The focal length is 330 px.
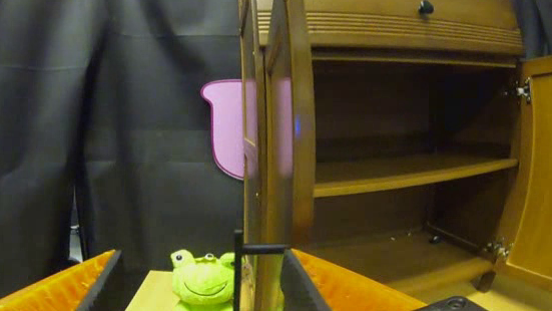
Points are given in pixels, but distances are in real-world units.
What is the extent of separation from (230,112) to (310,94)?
54.5 cm

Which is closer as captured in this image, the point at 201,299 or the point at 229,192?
the point at 201,299

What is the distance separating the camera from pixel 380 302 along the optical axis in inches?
4.00

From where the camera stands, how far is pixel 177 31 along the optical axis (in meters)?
0.651

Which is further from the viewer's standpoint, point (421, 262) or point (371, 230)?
point (371, 230)

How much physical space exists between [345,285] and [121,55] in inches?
27.51

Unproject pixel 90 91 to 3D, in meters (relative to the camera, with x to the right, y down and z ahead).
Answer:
(-0.387, -0.146, 0.579)

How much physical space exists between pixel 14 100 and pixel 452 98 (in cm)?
90.3

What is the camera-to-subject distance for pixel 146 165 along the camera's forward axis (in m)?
0.666

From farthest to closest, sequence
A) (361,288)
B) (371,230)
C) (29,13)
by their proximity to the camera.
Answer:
1. (371,230)
2. (29,13)
3. (361,288)

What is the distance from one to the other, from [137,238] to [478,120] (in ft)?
2.704

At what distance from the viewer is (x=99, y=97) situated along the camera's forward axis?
1.963 ft

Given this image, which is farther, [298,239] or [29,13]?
[29,13]

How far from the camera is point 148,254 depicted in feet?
2.250

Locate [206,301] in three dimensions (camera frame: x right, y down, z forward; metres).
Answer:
(-0.102, 0.290, 0.495)

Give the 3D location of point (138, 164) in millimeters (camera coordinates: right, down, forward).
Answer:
(-300, 27, 662)

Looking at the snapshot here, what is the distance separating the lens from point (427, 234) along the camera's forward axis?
80.2cm

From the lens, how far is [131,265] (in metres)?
0.662

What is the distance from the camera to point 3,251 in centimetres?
34.9

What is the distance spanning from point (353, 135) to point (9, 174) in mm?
697

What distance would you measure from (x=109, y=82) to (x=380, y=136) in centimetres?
64.1

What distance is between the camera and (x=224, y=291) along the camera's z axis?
1.658 feet

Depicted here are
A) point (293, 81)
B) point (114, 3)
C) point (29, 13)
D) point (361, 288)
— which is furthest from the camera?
point (114, 3)
